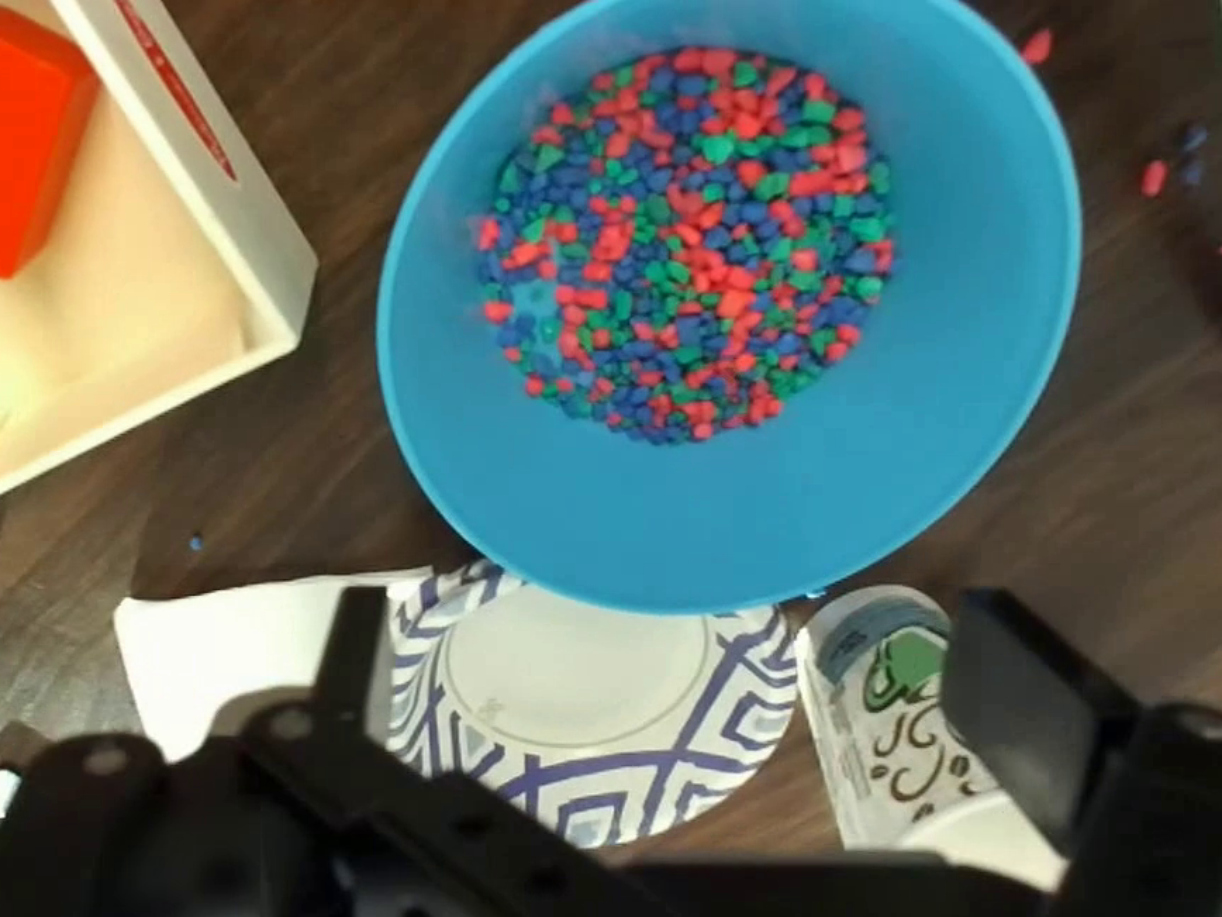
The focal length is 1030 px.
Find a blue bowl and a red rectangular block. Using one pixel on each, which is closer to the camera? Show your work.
Blue bowl: at (717, 526), depth ≈ 32.1 cm
Red rectangular block: at (16, 82), depth ≈ 25.3 cm
Compare the depths: 25.3 < 32.1
Closer to the camera: red rectangular block
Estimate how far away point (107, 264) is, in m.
0.308
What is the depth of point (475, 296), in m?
0.310
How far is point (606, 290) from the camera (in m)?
0.314
